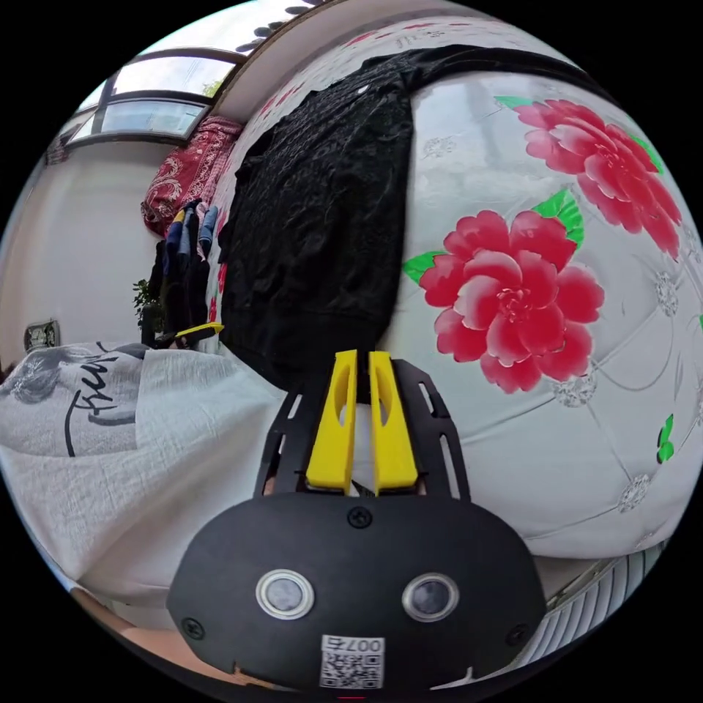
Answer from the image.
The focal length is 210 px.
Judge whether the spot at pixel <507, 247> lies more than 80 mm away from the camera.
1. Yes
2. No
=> 1
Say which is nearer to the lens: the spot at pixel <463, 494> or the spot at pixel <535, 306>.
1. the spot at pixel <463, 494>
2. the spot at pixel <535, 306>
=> 1
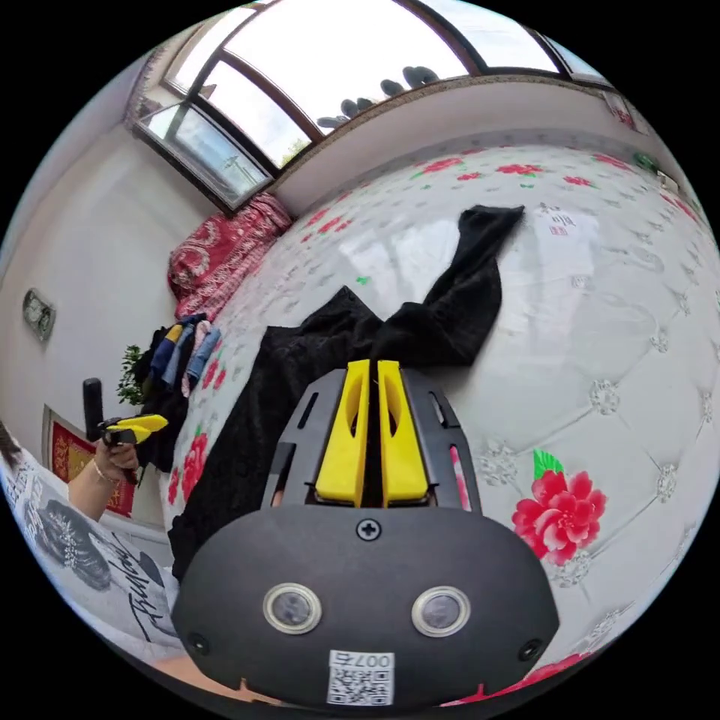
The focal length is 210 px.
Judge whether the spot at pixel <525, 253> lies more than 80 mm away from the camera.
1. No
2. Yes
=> 2
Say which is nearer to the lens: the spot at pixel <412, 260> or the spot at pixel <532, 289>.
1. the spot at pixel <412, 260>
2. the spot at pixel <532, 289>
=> 2
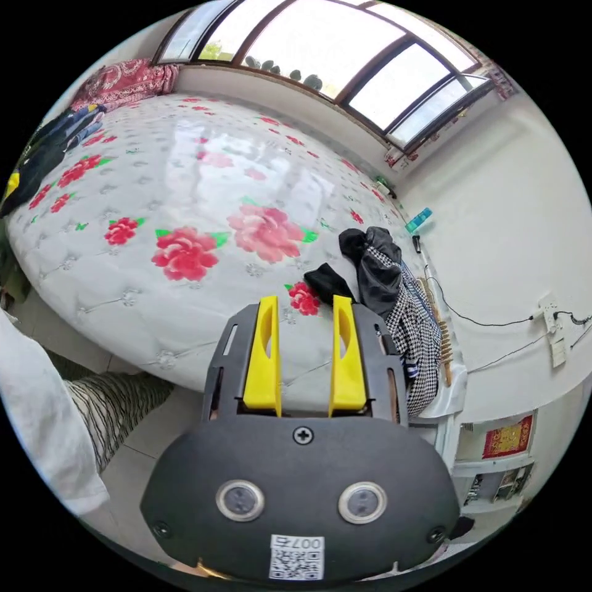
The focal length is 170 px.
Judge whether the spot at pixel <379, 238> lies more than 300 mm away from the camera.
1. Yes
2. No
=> 1
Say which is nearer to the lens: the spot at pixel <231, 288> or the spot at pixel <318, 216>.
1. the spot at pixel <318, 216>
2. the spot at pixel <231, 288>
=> 2
